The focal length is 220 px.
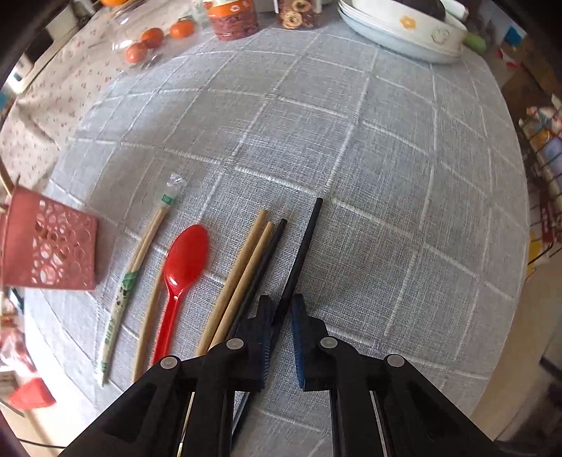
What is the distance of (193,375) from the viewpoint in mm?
64

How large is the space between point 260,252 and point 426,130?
168mm

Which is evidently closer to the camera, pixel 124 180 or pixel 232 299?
pixel 232 299

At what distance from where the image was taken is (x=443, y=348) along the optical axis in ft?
0.36

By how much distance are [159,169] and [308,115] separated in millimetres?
123

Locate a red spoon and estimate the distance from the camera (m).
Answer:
[184,257], 0.126 m

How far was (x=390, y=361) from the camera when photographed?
2.55 inches

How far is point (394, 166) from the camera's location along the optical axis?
0.428ft

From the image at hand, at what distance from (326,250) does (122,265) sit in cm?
15.5

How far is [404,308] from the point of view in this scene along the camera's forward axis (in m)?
0.12

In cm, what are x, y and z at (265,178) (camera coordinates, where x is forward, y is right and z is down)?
(13.6, -1.1, -4.5)

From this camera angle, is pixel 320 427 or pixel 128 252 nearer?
pixel 320 427

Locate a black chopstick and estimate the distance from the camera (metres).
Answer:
(304,246), 0.128 metres

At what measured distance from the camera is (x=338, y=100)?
14.1cm

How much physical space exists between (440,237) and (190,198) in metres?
0.18

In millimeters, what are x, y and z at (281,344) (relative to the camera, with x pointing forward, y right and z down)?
(121, -1, 58)

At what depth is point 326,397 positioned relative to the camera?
11.3cm

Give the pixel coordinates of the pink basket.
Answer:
[48,246]

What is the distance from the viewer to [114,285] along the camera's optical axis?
5.37 inches
